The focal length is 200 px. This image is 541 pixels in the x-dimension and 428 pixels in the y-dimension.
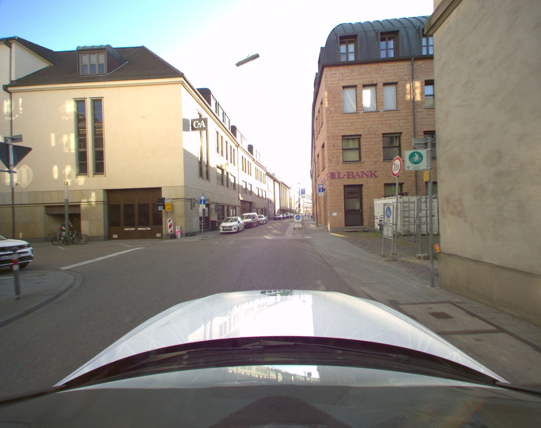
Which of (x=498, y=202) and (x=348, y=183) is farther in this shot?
(x=348, y=183)

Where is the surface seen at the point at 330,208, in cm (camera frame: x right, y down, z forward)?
(425, -36, 1545)

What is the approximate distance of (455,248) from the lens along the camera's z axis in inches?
142

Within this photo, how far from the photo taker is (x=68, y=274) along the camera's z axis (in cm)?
620

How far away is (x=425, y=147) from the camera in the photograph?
4.13 meters

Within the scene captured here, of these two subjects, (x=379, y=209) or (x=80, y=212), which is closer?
(x=379, y=209)

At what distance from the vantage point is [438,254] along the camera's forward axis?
3956mm

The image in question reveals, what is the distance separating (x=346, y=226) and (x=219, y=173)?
1555 centimetres

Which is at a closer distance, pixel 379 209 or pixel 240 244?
pixel 240 244

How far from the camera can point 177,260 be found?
710 centimetres

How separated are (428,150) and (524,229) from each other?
2085 millimetres

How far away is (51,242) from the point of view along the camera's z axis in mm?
14074

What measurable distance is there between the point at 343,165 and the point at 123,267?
14.4m

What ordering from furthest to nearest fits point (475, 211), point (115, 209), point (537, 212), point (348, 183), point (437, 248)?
point (115, 209), point (348, 183), point (437, 248), point (475, 211), point (537, 212)

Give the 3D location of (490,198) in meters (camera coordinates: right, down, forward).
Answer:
(3.20, -0.21, 3.00)

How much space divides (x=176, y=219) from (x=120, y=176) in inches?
227

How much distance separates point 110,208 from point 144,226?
11.3 ft

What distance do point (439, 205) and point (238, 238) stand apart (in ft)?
37.0

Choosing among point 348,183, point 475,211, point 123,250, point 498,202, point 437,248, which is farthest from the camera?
point 348,183

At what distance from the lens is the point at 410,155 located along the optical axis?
415cm

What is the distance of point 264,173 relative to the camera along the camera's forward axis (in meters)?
48.0

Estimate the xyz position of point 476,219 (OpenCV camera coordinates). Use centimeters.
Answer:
(322, 10, 323)

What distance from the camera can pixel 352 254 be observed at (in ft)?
24.3
